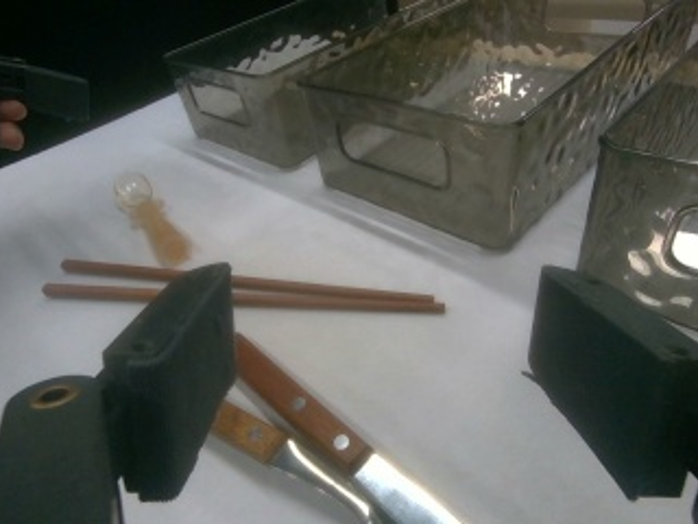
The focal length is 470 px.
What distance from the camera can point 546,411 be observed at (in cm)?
19.0

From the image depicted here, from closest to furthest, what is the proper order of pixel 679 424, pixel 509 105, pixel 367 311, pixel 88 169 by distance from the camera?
pixel 679 424 < pixel 367 311 < pixel 509 105 < pixel 88 169

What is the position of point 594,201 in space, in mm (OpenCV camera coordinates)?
(104, -25, 202)

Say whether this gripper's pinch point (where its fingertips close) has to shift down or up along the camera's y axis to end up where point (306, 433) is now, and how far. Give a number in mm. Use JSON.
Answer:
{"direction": "down", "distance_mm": 58}

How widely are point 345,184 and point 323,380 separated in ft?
0.50

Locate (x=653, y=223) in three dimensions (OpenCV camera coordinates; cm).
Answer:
(12.0, -1.5, 18.8)

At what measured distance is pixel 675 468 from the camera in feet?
0.21

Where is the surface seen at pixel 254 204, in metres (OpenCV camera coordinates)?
(-0.070, -0.042, 0.346)

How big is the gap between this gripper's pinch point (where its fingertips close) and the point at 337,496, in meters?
0.10

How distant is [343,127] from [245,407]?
0.17m

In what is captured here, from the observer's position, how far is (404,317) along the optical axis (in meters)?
0.24

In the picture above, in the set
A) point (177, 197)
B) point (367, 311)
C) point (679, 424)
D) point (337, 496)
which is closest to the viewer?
point (679, 424)

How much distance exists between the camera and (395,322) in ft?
0.78

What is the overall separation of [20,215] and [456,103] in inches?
15.21

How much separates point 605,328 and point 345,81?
0.971 ft

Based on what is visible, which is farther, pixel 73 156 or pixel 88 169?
pixel 73 156

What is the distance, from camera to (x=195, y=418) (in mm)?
82

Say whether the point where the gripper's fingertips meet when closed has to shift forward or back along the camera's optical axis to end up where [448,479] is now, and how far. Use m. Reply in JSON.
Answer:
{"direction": "forward", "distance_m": 0.064}

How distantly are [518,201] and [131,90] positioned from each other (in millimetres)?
565

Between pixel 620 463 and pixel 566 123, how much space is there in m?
0.22

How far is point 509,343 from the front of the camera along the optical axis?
21.8 cm

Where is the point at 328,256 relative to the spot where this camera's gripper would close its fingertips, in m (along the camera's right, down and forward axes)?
(-0.019, -0.012, 0.175)

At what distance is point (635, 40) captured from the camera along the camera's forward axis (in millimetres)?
279

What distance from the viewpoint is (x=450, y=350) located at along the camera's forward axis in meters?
0.22

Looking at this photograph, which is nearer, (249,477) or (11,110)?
(249,477)

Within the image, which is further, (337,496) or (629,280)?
(629,280)

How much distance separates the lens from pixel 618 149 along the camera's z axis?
180mm
